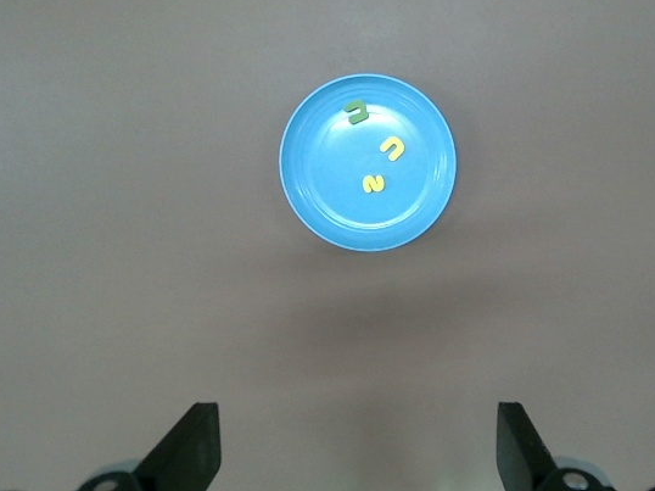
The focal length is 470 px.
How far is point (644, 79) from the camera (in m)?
0.531
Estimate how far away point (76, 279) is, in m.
0.582
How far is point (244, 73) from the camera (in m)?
0.528
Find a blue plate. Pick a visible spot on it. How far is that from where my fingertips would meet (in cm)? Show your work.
Where the fingertips would meet: pixel (360, 412), depth ≈ 16.4 cm
Blue plate: pixel (368, 155), depth ≈ 54.2 cm
Ahead = object depth − fingertip depth = 54.2 − 16.4 = 37.8 cm
Right of the fingertips ≈ -1.4 cm
Down from the fingertips ≈ -15.3 cm
Straight-line distance = √(ahead² + right² + down²) = √(37.8² + (-1.4)² + (-15.3)²) = 40.8 cm
